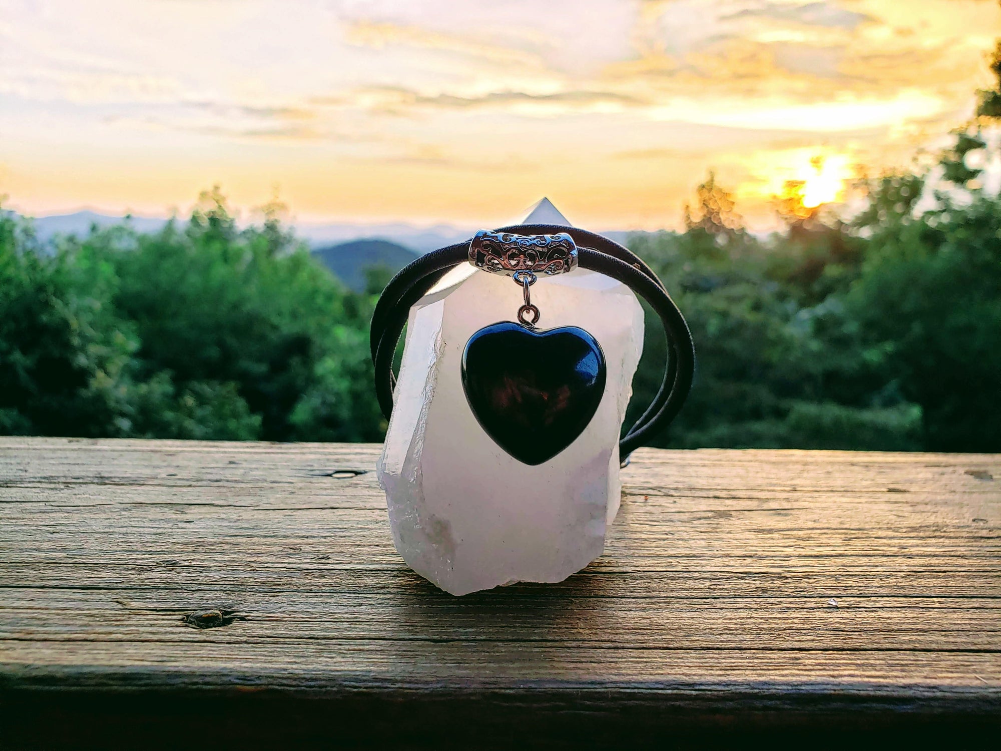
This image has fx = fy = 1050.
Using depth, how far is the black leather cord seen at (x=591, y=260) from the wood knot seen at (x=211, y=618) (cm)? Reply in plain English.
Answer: Roughly 9 centimetres.
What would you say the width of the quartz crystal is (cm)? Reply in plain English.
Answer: About 4 centimetres, judging by the image.
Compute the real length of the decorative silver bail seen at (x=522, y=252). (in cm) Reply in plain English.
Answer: That's around 2 centimetres.
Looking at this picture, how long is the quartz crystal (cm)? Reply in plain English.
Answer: Looks like 7 centimetres.
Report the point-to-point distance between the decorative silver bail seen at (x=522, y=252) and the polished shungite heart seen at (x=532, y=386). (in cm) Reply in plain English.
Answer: Approximately 2 centimetres.
